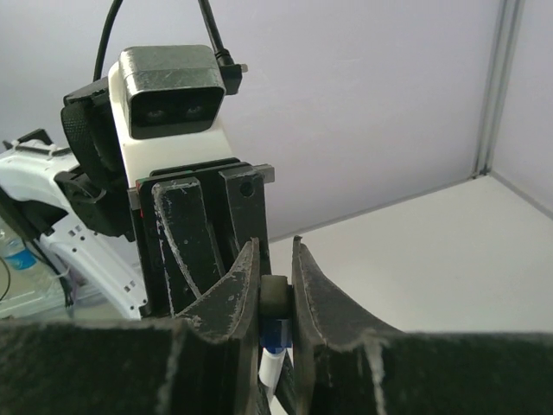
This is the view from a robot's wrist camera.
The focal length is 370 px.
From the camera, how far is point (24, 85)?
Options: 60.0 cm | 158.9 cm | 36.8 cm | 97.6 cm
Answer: 60.0 cm
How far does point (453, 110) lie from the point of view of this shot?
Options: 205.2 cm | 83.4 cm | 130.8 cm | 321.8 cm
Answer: 83.4 cm
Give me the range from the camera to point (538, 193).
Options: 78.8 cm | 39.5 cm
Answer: 78.8 cm
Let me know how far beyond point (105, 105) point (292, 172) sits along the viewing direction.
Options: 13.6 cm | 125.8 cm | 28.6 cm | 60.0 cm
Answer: 60.0 cm
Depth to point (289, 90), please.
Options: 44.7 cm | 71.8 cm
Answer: 71.8 cm
